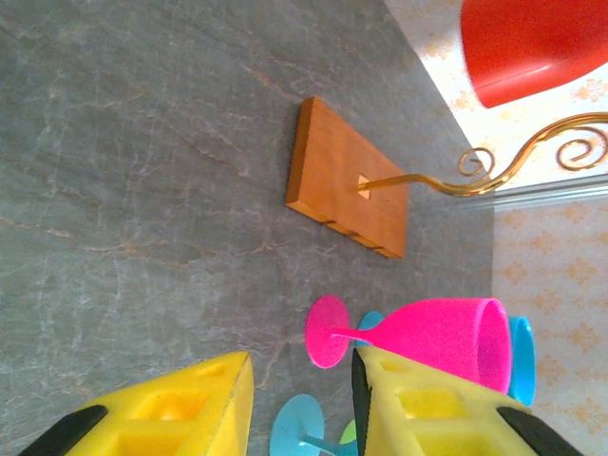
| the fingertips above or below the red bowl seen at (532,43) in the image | below |
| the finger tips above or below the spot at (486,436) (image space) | above |
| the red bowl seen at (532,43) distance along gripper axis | 0.191 m |
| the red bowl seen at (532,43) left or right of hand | right |
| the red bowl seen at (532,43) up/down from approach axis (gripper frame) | 0.076 m up |
